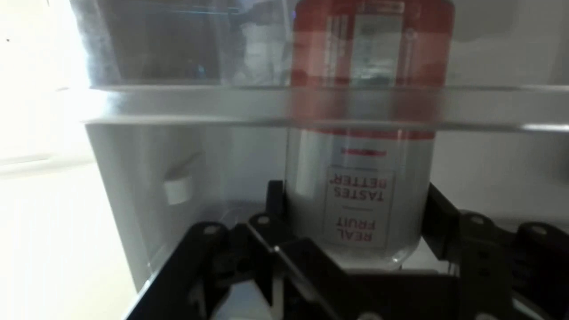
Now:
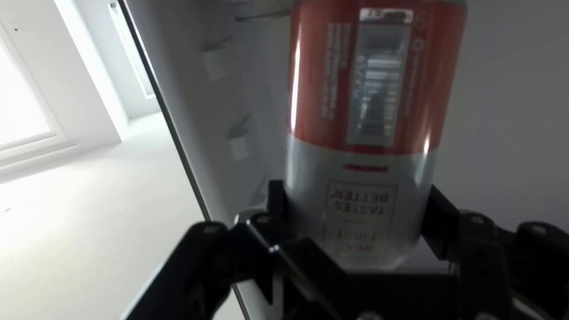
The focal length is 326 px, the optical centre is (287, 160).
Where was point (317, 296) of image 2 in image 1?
on the gripper
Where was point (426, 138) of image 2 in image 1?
moved
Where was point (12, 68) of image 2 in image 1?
out of view
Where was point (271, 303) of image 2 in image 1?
on the gripper
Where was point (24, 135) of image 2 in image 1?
out of view
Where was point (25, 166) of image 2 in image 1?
out of view
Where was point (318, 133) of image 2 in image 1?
moved
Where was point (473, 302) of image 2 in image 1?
on the gripper
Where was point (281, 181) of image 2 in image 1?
on the gripper
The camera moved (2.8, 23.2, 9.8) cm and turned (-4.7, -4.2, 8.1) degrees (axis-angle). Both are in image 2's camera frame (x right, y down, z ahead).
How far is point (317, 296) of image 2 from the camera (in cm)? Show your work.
Same point in image 1: it moves with the camera, so can't triangulate
Depth ≈ 7.8 cm
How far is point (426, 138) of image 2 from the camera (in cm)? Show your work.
Same point in image 1: it moved, so can't triangulate
Depth ≈ 12.0 cm
